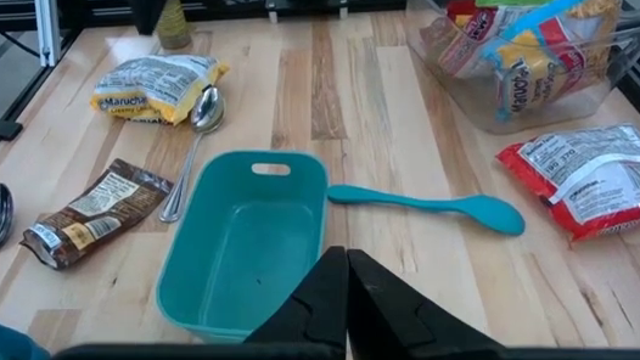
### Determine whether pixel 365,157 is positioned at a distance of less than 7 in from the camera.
No

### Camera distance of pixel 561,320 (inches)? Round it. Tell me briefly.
Roughly 11 in.

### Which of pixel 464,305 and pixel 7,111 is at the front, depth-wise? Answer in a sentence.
It's pixel 464,305.

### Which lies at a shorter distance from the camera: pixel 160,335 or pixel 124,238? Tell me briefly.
Going with pixel 160,335.

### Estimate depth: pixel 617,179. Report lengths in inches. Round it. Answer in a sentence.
I'd estimate 13 in.

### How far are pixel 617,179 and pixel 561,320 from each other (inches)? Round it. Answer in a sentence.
It comes to 5 in.

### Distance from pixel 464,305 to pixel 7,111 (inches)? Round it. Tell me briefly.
Best guess: 22 in.

